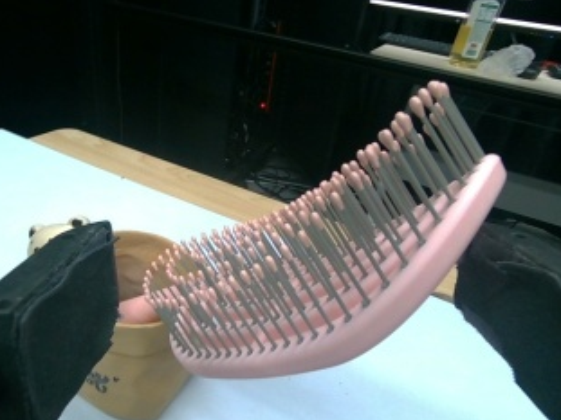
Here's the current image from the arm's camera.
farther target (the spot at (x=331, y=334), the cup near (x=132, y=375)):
the cup near (x=132, y=375)
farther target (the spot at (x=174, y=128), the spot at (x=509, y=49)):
the spot at (x=174, y=128)
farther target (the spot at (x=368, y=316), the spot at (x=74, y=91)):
the spot at (x=74, y=91)
